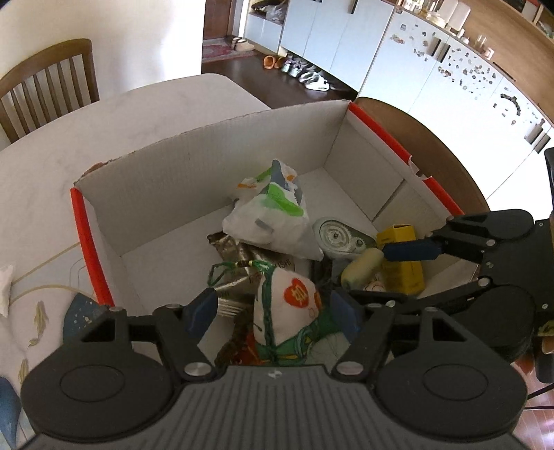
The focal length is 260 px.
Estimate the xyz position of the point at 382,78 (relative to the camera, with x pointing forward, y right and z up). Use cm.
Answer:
(150.3, 77.4, 108.8)

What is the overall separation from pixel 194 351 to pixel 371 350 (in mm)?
52

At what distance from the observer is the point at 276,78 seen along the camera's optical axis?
199.7 centimetres

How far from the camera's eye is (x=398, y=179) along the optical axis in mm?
244

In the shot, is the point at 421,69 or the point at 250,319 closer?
the point at 250,319

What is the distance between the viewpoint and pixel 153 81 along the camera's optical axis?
0.973m

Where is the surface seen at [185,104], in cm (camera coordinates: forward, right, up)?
(37.2, -14.5, 20.6)

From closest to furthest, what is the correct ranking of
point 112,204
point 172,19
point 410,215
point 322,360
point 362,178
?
point 112,204, point 322,360, point 410,215, point 362,178, point 172,19

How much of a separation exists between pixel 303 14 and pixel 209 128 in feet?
7.555

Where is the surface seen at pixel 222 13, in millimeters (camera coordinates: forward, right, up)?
(2065, -568, 2389)

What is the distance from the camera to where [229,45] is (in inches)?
88.27

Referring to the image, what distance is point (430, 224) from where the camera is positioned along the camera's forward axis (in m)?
0.229

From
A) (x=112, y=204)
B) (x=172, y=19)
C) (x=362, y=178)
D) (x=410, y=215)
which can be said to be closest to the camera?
(x=112, y=204)

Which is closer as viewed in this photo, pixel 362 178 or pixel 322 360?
pixel 322 360

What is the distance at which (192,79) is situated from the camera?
41.7 cm

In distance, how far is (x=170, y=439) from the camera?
3.5 centimetres

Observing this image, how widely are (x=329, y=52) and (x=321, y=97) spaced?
0.409 metres

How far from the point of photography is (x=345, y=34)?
1.499m

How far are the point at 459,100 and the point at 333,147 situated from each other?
1.534 m

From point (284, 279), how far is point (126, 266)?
0.160 metres

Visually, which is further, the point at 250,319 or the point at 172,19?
the point at 172,19

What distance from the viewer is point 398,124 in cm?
45.6

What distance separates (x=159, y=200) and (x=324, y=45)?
2.167m
